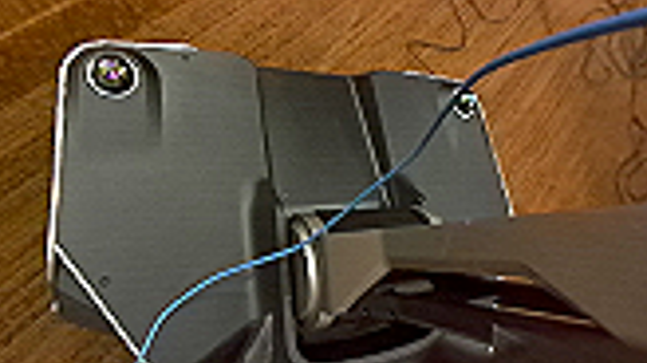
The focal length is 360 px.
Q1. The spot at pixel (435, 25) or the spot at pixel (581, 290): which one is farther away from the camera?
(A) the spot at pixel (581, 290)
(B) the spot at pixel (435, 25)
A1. B

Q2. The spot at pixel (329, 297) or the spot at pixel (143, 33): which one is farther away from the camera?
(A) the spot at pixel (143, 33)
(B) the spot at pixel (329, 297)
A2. A

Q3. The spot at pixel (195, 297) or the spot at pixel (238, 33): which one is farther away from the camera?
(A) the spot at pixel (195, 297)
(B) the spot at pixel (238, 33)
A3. B

